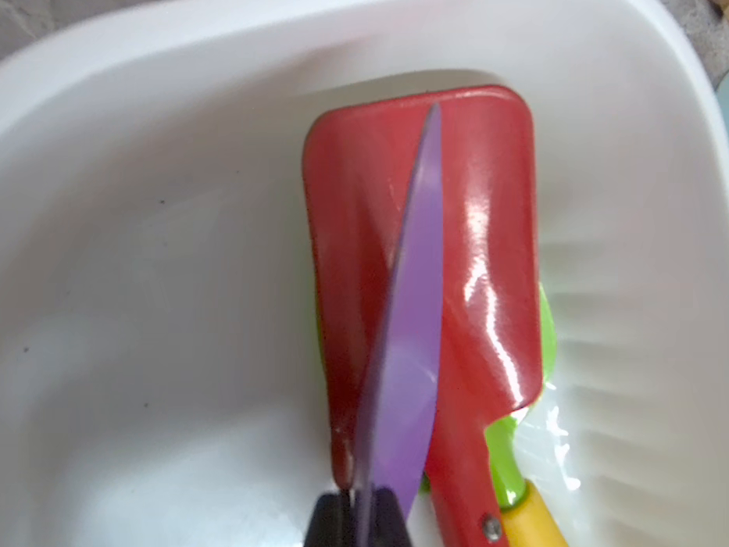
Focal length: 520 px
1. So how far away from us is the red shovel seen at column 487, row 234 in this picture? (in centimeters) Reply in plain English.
The red shovel seen at column 487, row 234 lies at roughly 12.9 cm from the camera.
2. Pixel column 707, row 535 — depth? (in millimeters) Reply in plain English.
The distance from the camera to pixel column 707, row 535 is 158 mm.
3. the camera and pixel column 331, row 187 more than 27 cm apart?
No.
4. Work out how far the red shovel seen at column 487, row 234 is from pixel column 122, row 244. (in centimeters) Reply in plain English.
Measured in 3D, the distance from the red shovel seen at column 487, row 234 to pixel column 122, row 244 is 8.6 cm.
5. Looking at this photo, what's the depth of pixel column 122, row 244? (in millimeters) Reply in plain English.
Pixel column 122, row 244 has a depth from the camera of 118 mm.
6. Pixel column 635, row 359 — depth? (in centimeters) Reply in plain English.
Pixel column 635, row 359 has a depth from the camera of 15.3 cm.
